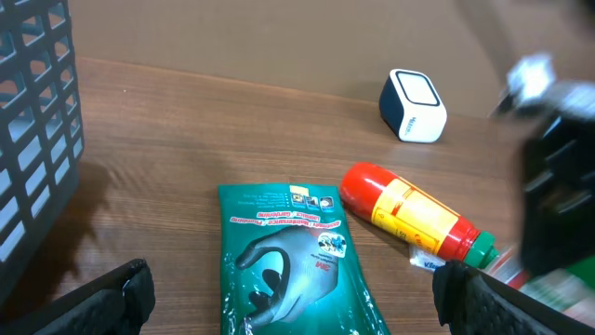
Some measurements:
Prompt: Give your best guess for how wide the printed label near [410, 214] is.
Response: 5.1 cm, roughly.

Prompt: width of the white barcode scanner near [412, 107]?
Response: About 11.0 cm.

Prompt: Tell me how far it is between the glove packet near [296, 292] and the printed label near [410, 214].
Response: That's roughly 13.5 cm.

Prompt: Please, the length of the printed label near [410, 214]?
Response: I'd say 7.1 cm.

